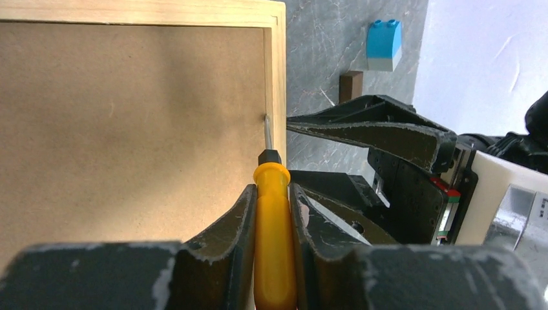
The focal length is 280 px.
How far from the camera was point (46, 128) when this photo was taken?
0.343ft

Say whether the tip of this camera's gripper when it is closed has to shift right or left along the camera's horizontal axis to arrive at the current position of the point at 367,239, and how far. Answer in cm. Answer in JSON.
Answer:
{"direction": "right", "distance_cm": 6.4}

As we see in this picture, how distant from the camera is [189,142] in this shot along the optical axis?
0.16 metres

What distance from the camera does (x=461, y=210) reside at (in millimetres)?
156

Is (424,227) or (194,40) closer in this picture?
(194,40)

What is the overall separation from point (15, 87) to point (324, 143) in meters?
0.26

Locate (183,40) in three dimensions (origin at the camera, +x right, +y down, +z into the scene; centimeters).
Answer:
(-4.8, -5.8, 14.0)

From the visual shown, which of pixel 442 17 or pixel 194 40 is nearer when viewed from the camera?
pixel 194 40

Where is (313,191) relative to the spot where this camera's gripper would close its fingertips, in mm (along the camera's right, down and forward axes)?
(29, 9, 66)

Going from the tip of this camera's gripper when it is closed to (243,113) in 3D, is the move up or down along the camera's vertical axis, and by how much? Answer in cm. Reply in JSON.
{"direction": "up", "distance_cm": 4.7}

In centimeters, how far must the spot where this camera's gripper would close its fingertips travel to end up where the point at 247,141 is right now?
5.7

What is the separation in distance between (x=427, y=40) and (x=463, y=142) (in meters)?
0.49

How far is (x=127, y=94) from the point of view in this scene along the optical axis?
125mm

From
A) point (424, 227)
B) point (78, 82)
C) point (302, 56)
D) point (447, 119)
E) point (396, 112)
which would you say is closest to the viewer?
point (78, 82)

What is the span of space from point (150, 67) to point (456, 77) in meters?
0.60

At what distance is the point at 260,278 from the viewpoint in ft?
0.30

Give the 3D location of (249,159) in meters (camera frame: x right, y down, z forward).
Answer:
(-0.021, 0.002, 0.202)

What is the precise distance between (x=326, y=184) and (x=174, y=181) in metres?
0.12

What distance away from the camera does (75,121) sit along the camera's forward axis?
0.11m

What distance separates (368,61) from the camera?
1.139 ft

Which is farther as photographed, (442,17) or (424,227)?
(442,17)

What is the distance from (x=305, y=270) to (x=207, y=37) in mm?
133

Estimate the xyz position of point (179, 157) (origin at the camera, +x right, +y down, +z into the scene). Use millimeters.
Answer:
(-55, 1, 154)

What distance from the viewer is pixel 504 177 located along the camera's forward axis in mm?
130

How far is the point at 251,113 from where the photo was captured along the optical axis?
0.633 ft

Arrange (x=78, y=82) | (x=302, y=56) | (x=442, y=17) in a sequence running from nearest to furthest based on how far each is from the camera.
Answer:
(x=78, y=82), (x=302, y=56), (x=442, y=17)

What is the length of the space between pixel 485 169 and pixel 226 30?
0.520 feet
